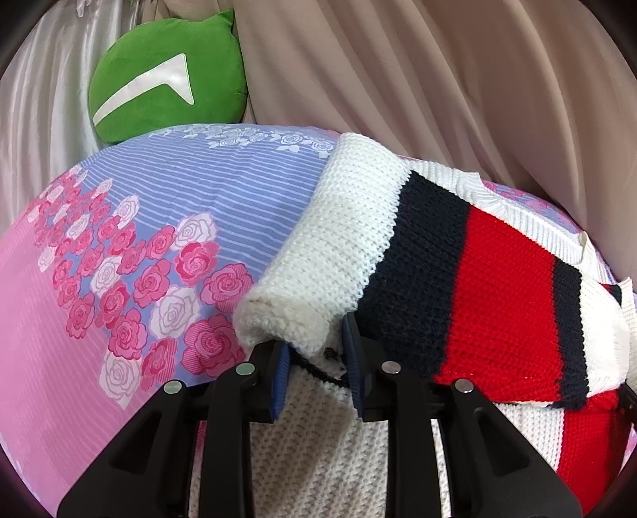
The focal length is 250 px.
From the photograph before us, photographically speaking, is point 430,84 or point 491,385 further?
point 430,84

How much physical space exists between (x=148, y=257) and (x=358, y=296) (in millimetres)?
154

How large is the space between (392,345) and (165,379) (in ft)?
0.378

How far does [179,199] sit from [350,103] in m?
0.299

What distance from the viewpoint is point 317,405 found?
100mm

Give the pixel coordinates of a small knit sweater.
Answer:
(494,302)

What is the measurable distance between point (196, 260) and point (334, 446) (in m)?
0.138

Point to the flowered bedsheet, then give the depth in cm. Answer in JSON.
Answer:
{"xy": [168, 247], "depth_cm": 15.9}

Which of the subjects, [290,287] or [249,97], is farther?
[249,97]

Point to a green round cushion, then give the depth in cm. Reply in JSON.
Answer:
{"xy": [168, 76], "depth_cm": 25.7}

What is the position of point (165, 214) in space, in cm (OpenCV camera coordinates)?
(-12.9, -4.1, 18.0)

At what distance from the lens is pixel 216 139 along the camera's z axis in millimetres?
246

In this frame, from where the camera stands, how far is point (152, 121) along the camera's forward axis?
0.956 feet

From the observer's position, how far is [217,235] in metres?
0.162

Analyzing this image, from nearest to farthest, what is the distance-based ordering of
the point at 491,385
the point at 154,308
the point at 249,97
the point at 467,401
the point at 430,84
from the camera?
the point at 467,401 → the point at 491,385 → the point at 154,308 → the point at 430,84 → the point at 249,97

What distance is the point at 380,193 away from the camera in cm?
14.2

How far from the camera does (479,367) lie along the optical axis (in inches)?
3.70

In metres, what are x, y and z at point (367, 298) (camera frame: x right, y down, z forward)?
(0.024, 0.017, 0.112)

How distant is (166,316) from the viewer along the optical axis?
0.127 meters

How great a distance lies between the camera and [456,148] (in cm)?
30.7
